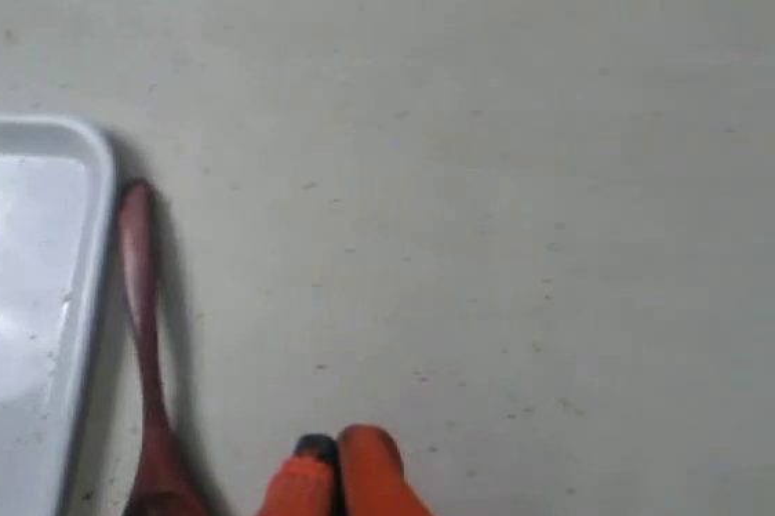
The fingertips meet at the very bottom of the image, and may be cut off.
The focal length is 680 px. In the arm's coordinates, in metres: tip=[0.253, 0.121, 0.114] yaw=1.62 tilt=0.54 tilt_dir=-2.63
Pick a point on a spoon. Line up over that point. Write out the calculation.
Spoon: pixel (155, 471)
Going straight down, the gripper lands at: (421, 438)
Gap right in the image ≈ -0.098 m
Gap up in the image ≈ -0.015 m
Image right, in the arm's axes = (cos(yaw), sin(yaw)) = (cos(1.62), sin(1.62)) = (-0.049, 0.999)
Image up, in the arm's axes = (-sin(yaw), cos(yaw)) = (-0.999, -0.049)
Move = gap right × image right + gap up × image up = -0.098 × (-0.049, 0.999) + (-0.015) × (-0.999, -0.049) = (0.020, -0.097) m
Target = tip + move = (0.253, 0.121) + (0.020, -0.097) = (0.273, 0.024) m
Distance to move = √(0.020² + (-0.097)²) = 0.099 m
Lined up before the move (within 0.02 m)? 0.099 ≥ 0.02, so no
